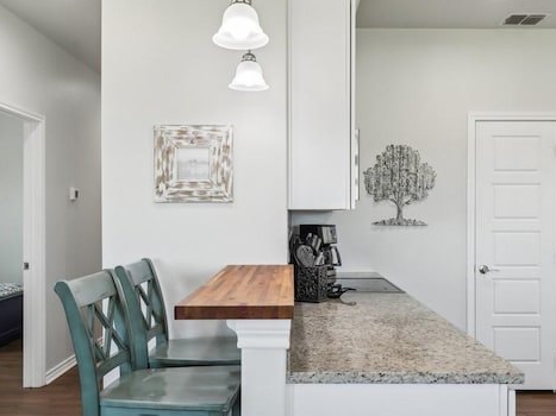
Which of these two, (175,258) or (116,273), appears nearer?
(116,273)

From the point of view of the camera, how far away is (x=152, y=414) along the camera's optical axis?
1.57 meters

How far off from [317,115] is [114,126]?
3.27 feet

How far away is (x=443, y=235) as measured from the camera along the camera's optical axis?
3791mm

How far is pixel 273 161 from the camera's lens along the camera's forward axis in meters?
2.58

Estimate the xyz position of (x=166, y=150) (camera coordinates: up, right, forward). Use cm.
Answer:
(28, -54, 256)

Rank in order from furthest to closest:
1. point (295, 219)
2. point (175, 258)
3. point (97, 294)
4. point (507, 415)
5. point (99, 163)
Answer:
1. point (99, 163)
2. point (295, 219)
3. point (175, 258)
4. point (97, 294)
5. point (507, 415)

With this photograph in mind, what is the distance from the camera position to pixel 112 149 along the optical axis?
2.57 meters

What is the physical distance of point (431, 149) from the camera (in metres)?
3.80

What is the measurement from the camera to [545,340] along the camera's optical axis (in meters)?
3.76

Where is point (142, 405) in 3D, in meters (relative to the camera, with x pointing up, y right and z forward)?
(-0.60, -0.41, 1.58)

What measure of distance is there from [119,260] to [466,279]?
249 centimetres

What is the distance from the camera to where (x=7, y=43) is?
3.64 m

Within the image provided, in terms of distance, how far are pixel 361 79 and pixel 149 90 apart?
1794 mm

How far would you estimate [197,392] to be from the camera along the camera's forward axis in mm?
1638

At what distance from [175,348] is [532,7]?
121 inches

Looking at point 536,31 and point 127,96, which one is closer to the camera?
point 127,96

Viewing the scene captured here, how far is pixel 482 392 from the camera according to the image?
4.72 ft

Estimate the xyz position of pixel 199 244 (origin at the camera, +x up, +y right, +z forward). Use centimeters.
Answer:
(-18, -39, 257)

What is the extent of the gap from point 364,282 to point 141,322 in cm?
166

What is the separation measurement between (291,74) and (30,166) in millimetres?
2415

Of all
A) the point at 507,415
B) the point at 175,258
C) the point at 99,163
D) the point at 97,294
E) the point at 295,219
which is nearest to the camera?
the point at 507,415

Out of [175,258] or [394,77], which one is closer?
[175,258]
